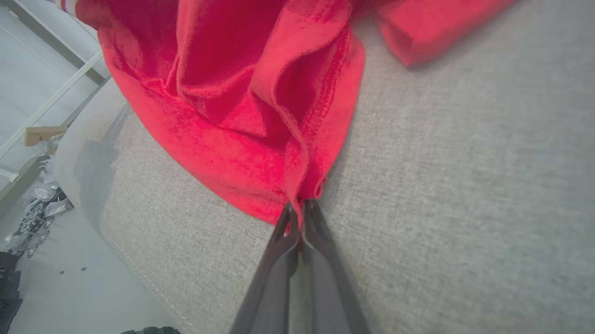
In this photo, of the surface at (427, 238) and the surface at (73, 170), the more distant one is the surface at (73, 170).
The surface at (84, 36) appears at a camera distance of 174 cm.
As far as I can tell, the surface at (193, 296) is 11 cm from the camera.
The z-distance from the camera to the surface at (374, 161) is 9 cm.
